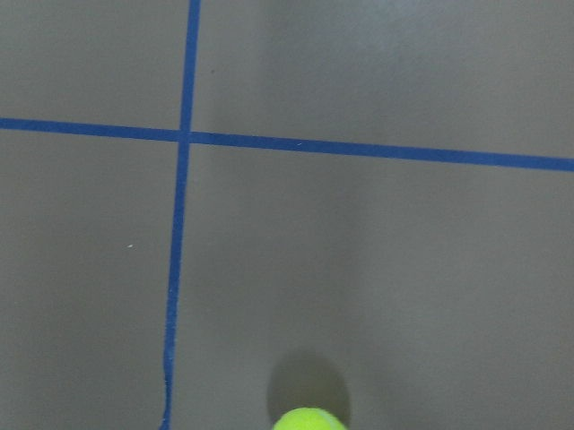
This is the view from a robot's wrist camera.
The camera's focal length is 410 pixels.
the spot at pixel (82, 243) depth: 15 inches
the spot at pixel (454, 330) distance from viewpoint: 13 inches
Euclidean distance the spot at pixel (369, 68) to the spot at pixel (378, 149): 3 inches
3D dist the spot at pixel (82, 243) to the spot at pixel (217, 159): 6 inches
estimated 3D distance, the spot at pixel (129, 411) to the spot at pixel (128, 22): 14 inches
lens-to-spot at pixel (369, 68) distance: 13 inches
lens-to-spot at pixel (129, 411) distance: 14 inches
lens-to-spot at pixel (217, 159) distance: 14 inches
